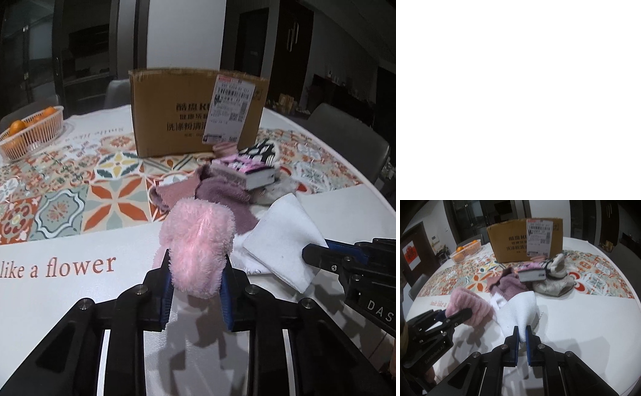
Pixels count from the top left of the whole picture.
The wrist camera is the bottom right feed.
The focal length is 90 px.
depth from camera for the book located at (532, 274)
A rough figure will do.
Answer:
About 169 millimeters.
At what distance from the camera does the point at (559, 285) appear? A rough figure will do.
Answer:
Somewhere near 169 millimeters.
How far from the camera would you say the beige floral pouch located at (552, 287) is? A rough figure will do.
Answer:
Looks like 175 millimeters.
Say which is nearer to the lens: the mauve fleece cloth located at (508, 286) or the white towel located at (520, 308).
Answer:
Going with the white towel.
how far away is the point at (477, 294) from the camera in this shot
A rough figure will do.
Answer:
Depth: 153 millimeters.
Which is closer to the camera if you compare the point at (503, 319) and the point at (562, 257)?
Answer:
The point at (503, 319).
The point at (577, 258) is how far from the camera? A rough figure will do.
Answer:
284 millimeters, roughly.
